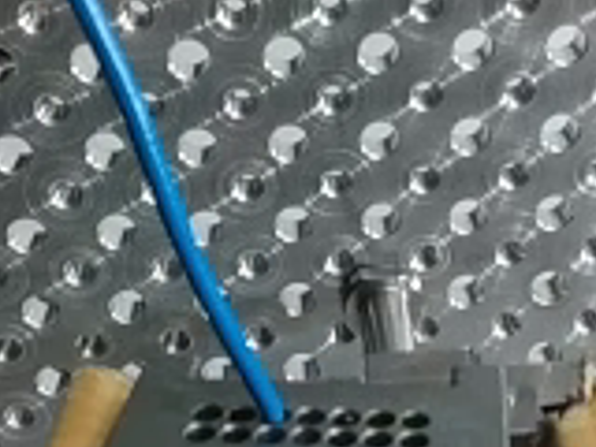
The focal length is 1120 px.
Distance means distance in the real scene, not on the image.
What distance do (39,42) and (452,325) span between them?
114 mm

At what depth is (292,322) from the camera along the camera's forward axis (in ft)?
0.876

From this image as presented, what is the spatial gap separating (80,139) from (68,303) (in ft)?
0.137

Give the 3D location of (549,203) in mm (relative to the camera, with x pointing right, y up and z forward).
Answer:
(57, 5, 252)

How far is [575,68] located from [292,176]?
66mm

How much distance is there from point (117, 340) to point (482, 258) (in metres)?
0.089

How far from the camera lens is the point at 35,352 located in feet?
0.886

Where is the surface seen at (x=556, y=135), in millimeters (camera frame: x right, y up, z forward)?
(57, 19, 245)

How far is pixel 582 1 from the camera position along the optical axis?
0.231 meters

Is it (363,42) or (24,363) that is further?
(24,363)

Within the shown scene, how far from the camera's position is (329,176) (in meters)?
0.249

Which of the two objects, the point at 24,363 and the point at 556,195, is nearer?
the point at 556,195

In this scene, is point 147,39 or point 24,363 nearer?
point 147,39

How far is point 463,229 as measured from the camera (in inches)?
10.07

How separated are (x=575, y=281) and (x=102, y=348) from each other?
11.4cm

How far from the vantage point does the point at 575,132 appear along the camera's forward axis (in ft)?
0.801

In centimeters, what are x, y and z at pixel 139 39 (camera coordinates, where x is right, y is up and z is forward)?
(-3.3, 3.8, 23.5)

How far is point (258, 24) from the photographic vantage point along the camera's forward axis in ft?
0.765

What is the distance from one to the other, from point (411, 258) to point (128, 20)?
0.083 meters

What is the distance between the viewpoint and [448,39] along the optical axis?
0.770ft

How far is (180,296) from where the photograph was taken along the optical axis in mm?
264
